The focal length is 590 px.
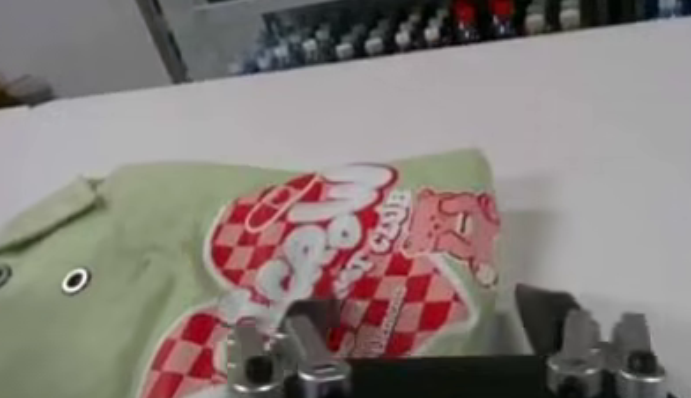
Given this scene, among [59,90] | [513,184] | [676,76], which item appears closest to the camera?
[513,184]

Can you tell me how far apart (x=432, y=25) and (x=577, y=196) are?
42.16 inches

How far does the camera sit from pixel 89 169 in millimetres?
492

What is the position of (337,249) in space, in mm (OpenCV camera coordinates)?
(-3, 22, 258)

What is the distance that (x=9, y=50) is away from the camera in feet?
8.259

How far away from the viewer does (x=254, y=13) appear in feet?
4.392

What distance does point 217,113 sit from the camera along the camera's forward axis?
51.4 centimetres

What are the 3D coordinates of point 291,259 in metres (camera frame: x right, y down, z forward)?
(-0.023, 0.027, 0.266)

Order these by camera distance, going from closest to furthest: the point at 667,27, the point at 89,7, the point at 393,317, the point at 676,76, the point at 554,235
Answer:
the point at 393,317 < the point at 554,235 < the point at 676,76 < the point at 667,27 < the point at 89,7

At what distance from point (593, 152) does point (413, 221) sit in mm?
121

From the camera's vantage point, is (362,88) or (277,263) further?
(362,88)

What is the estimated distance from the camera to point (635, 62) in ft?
1.212

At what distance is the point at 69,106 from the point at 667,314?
0.626m

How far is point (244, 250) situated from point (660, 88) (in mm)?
260

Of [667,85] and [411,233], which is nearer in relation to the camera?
[411,233]

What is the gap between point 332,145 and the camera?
0.399 metres

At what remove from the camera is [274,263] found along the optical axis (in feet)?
0.887

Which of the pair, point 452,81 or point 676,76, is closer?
point 676,76

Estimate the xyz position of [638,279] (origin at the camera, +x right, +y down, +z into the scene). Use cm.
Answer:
(11.7, 3.2, 22.1)

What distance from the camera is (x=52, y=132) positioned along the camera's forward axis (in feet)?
1.965

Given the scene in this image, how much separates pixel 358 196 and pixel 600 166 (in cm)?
12.7

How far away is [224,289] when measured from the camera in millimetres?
279

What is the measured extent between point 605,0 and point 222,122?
786 millimetres
